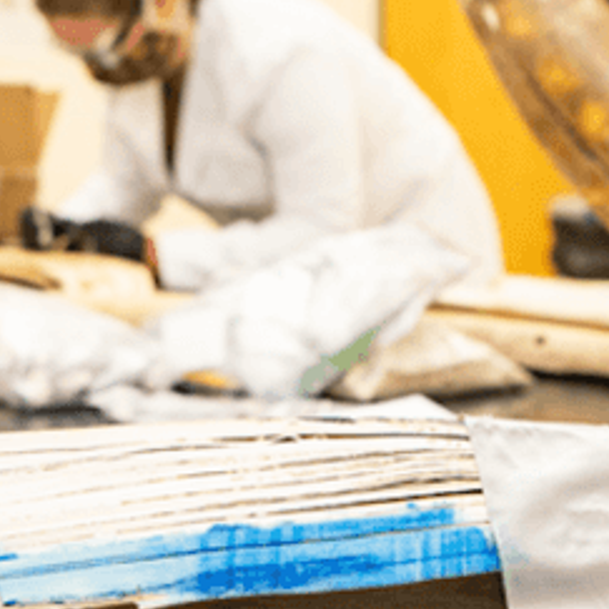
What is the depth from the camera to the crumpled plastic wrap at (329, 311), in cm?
123.2
